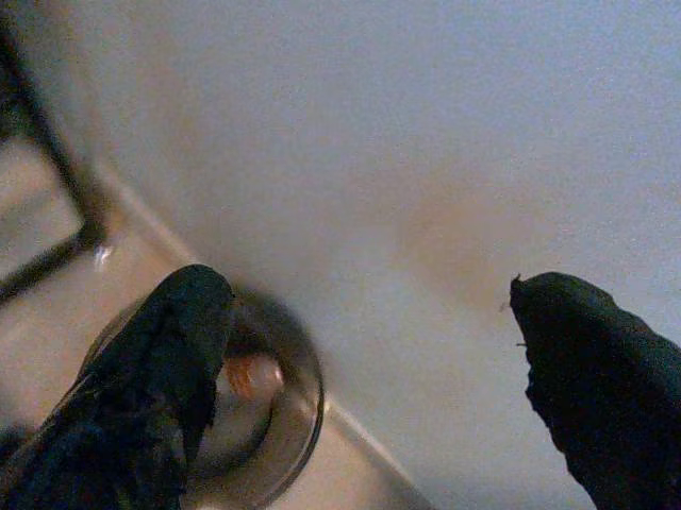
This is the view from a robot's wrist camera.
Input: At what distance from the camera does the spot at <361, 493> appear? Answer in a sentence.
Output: It's roughly 676 mm from the lens.
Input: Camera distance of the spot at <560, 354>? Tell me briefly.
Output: 81 mm or so.
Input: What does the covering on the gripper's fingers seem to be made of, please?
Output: It seems to be a dark, wrinkled tape or fabric-like wrap with frayed edges.
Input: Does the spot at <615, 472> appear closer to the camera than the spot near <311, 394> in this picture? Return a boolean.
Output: True
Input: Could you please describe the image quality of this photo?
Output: Grainy and blurry, with dim lighting
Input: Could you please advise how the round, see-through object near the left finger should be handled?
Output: Gently, with a light grip
